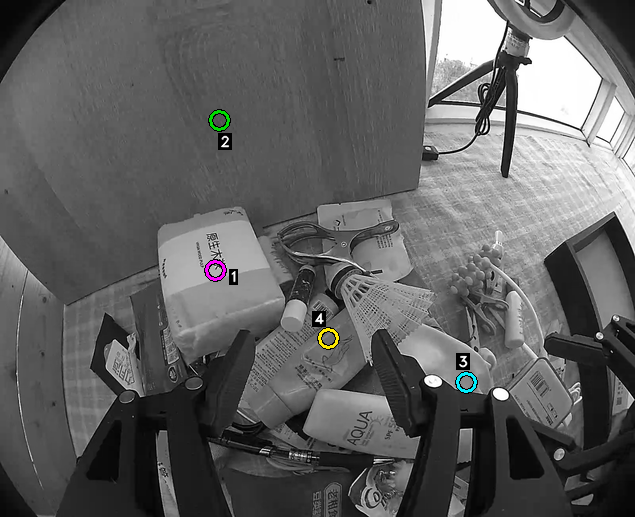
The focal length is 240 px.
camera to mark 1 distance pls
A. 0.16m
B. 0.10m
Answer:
A
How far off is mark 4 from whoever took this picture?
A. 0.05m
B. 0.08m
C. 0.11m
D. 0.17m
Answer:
D
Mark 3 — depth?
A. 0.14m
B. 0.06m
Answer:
A
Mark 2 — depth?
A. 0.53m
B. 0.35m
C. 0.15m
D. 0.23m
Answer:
C
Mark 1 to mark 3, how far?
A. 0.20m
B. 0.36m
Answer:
A
